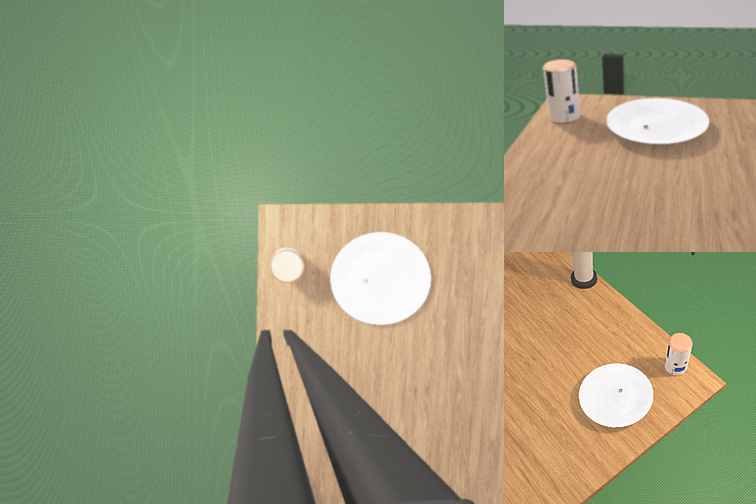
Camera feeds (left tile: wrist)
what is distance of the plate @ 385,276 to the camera 1.7 ft
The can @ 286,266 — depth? 1.4 ft
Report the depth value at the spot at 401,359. 1.7 ft
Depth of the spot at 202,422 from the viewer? 5.1 ft
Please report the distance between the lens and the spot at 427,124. 4.0 ft
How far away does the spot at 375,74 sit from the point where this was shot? 4.1 ft
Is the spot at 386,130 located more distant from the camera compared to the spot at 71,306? no
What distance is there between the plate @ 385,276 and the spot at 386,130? 3.7 ft
